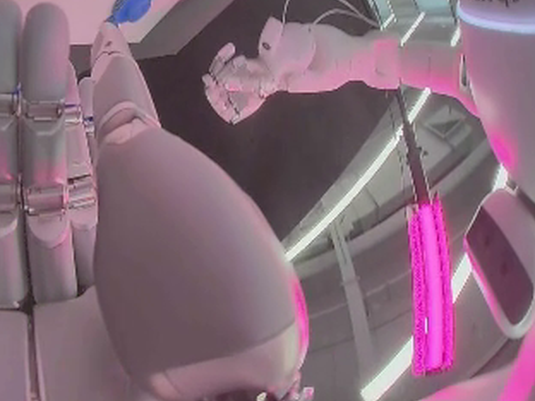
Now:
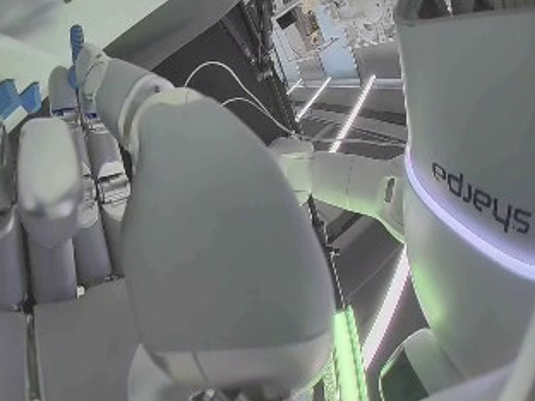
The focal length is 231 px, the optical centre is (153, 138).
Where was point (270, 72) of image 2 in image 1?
out of view
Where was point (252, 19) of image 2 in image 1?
out of view
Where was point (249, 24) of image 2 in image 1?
out of view
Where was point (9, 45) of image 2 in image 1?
out of view
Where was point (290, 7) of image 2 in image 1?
out of view
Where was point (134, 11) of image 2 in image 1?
out of view
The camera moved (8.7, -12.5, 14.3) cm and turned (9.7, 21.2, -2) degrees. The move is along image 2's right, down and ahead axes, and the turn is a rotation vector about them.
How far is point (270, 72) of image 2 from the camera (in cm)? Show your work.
Match in image 1: out of view, so can't triangulate
Estimated depth: about 65.7 cm
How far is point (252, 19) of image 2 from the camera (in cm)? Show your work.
Match in image 1: out of view, so can't triangulate
Estimated depth: about 66.8 cm
